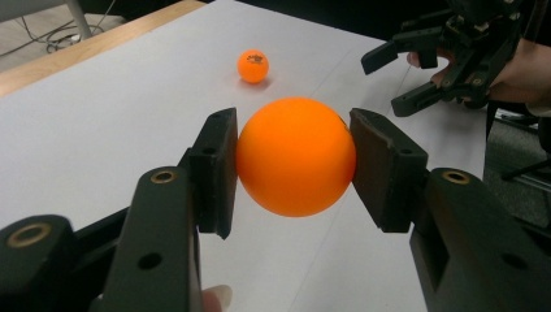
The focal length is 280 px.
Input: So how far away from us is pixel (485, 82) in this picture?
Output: 24 cm.
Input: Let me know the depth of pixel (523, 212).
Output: 106 cm.
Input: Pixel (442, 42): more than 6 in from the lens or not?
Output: Yes.
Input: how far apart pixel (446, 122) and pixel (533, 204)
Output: 112 cm.
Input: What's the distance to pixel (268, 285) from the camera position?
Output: 20 cm.
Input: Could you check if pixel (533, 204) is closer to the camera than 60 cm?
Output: No.
